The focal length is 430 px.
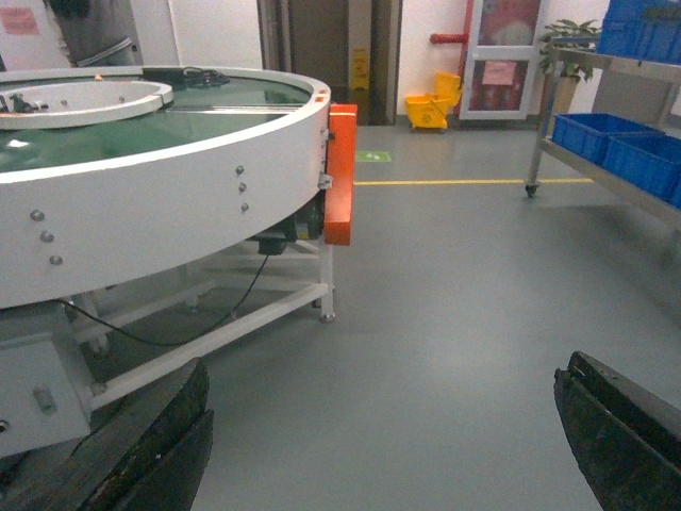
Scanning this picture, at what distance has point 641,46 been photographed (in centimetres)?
205.7

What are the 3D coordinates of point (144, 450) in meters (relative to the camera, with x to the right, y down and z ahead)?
(-0.035, 0.032, 0.073)

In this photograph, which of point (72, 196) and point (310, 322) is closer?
point (72, 196)

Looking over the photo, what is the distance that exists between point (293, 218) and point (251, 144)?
40.6 cm

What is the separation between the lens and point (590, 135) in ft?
7.480

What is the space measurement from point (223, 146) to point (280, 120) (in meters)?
0.231

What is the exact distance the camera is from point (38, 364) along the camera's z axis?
3.125ft

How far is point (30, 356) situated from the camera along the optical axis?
93.6 cm

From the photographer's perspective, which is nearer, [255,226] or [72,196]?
[72,196]

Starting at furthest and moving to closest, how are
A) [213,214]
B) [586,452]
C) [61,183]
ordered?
[213,214] → [61,183] → [586,452]

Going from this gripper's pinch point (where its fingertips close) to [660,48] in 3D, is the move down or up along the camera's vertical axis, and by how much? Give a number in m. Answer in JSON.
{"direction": "up", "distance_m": 1.013}

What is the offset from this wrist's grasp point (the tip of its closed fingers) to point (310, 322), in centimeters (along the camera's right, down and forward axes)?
(-17.3, 20.3, 165.4)

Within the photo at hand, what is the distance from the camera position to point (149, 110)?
1360 millimetres

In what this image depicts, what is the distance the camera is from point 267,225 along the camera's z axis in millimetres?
1100

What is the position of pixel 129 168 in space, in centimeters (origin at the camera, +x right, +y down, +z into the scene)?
(-41.7, -18.5, 80.7)

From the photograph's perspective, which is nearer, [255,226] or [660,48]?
[255,226]

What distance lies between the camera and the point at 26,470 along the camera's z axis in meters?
1.193

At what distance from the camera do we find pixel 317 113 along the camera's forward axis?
1211mm

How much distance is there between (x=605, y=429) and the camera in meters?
0.085

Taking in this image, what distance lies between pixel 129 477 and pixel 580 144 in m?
2.743

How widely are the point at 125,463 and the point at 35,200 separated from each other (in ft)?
2.827

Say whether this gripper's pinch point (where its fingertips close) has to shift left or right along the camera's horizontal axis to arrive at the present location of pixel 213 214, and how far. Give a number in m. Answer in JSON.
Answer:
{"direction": "left", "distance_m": 0.313}

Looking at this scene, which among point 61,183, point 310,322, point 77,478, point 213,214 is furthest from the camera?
point 310,322

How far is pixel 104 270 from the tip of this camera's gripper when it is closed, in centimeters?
90.5

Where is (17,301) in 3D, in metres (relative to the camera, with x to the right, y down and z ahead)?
(-0.623, 0.066, 0.800)

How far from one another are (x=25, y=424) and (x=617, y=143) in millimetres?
2523

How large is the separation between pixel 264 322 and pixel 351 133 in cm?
70.4
